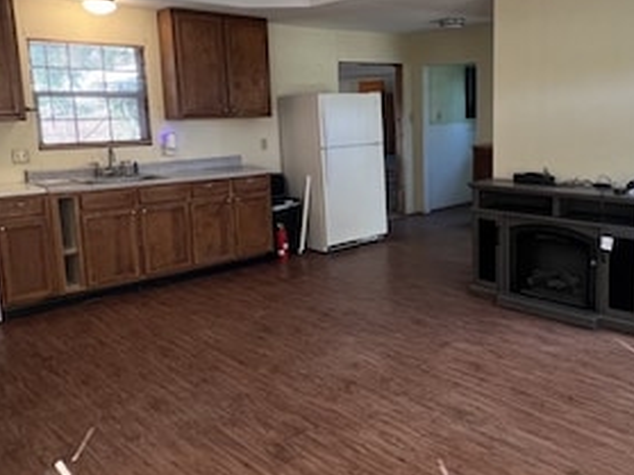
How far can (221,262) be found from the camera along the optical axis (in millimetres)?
5907

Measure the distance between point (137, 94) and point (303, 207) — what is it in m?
1.91

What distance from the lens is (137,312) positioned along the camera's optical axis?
4940 mm

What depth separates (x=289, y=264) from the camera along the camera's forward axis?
238 inches

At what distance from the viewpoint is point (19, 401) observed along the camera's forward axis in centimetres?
361

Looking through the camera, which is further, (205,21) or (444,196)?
(444,196)

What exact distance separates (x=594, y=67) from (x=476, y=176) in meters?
3.07

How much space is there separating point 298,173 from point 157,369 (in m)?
3.15

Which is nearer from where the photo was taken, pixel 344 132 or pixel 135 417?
pixel 135 417

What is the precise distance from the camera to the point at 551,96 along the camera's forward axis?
4210 millimetres

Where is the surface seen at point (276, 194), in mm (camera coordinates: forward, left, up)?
(6548, 366, 491)

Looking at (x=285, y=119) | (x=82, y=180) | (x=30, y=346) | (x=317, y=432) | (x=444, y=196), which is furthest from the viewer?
(x=444, y=196)

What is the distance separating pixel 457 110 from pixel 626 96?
14.4ft

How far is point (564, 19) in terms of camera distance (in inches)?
157

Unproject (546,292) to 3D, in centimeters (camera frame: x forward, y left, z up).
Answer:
(417, -169, -39)

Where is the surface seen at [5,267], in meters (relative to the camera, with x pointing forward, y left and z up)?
(4.91, 2.18, -0.18)

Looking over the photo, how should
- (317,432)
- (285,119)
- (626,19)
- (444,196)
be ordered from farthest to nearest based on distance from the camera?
(444,196) → (285,119) → (626,19) → (317,432)

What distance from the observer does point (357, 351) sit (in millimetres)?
3838

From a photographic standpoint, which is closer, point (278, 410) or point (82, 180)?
point (278, 410)

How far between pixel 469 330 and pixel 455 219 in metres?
3.78

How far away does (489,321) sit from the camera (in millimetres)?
4102

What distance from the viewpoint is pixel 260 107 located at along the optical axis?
6255 millimetres

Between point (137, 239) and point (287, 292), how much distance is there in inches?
52.6
